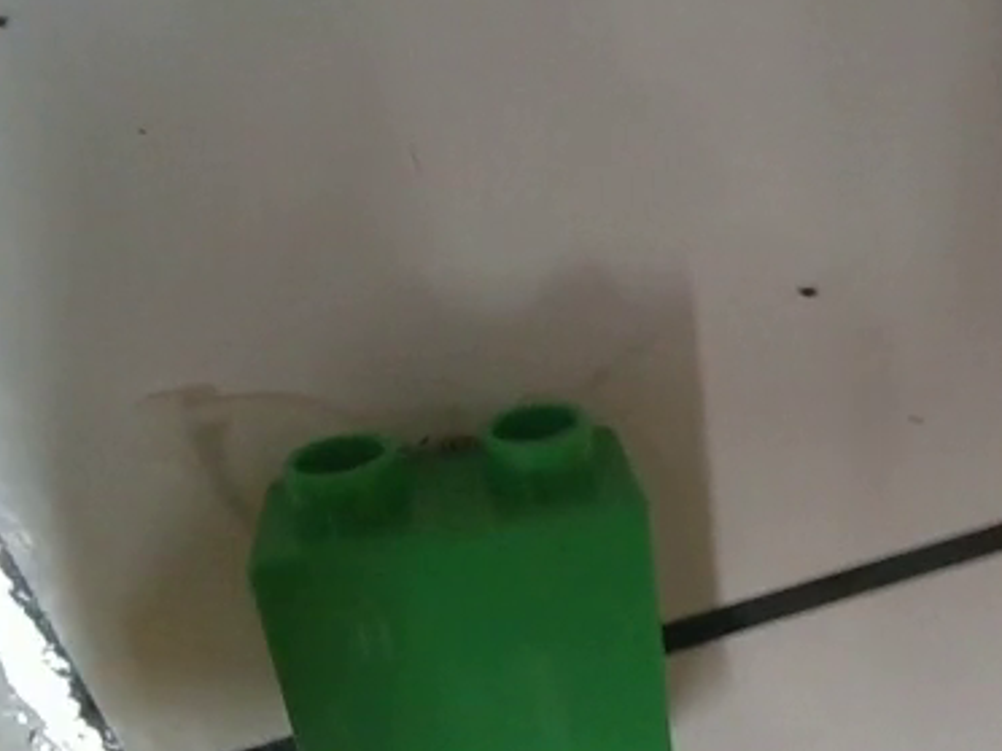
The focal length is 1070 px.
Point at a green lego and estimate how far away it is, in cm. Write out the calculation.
Position in the image: (453, 590)
Opposite edges: (283, 690), (654, 611)
Apparent size = sqrt((654 - 283)^2 + (690 - 611)^2) = 379 px
Physical size: about 3.1 cm
Depth = focal length * physical size / apparent size = 1070 * 3.1 / 379 = 8.8 cm
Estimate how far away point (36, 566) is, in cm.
9.3
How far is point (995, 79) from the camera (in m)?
0.092
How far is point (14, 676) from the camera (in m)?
0.097
